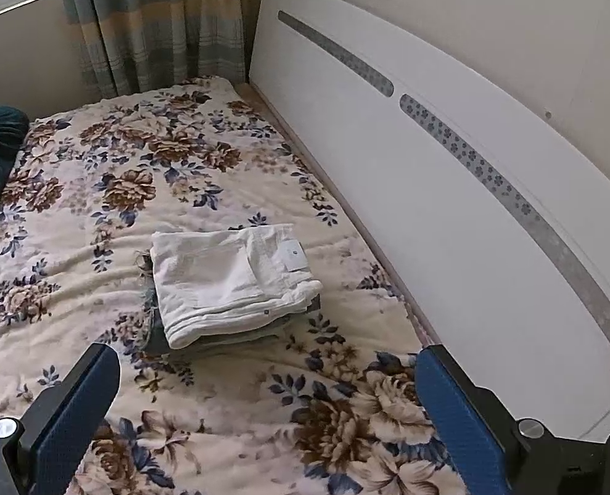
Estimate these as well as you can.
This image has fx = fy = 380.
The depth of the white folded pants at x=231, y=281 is 66.4cm.
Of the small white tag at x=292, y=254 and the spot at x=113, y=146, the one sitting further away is the spot at x=113, y=146.
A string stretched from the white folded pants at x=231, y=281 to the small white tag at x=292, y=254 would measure 12.8cm.
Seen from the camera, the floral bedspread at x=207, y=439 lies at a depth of 62.4cm.
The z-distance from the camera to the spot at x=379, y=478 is 60.1cm.
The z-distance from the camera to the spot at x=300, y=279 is 68.0cm.
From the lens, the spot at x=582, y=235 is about 49.4cm away.
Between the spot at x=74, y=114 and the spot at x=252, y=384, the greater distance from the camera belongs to the spot at x=74, y=114.
